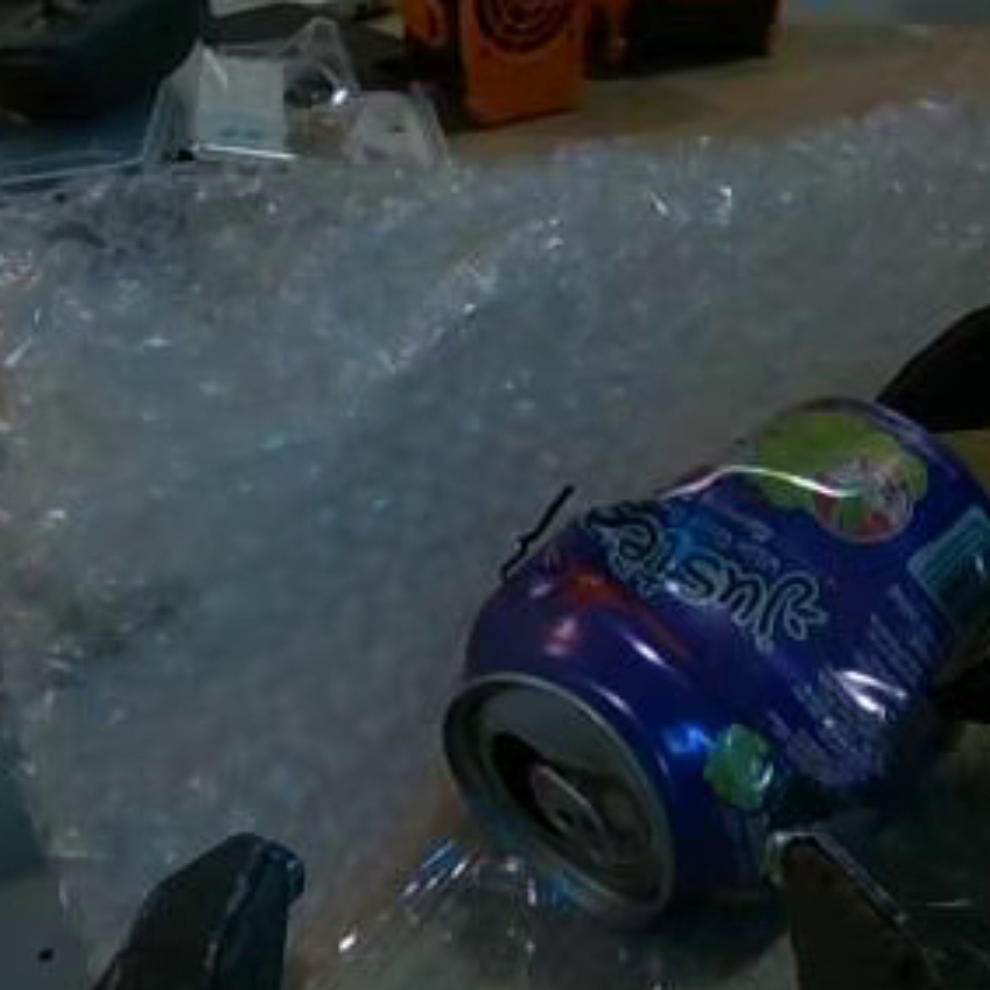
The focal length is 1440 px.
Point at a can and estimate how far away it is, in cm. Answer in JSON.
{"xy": [697, 676], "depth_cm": 23.1}
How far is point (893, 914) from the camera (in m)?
0.09
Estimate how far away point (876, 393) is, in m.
0.32
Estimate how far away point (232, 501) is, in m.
0.24
